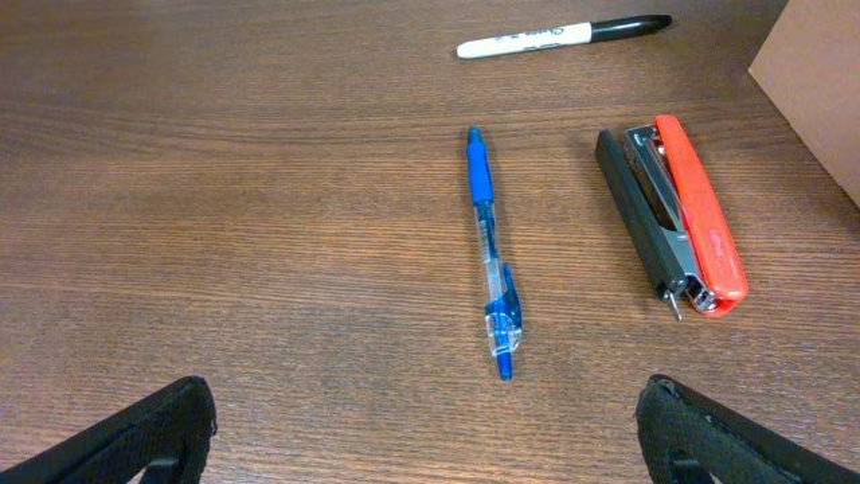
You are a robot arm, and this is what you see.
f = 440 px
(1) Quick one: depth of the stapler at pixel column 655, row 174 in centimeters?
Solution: 20.8
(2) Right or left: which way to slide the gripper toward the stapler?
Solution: right
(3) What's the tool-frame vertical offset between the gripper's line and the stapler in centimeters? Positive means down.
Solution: -1.0
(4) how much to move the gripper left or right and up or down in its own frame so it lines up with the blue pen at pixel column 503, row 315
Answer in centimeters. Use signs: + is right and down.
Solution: +3.2, +4.2
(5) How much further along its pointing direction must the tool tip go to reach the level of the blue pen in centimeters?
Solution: 8.9
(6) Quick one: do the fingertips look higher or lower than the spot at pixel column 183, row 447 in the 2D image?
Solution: higher
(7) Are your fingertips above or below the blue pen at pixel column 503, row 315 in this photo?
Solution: below
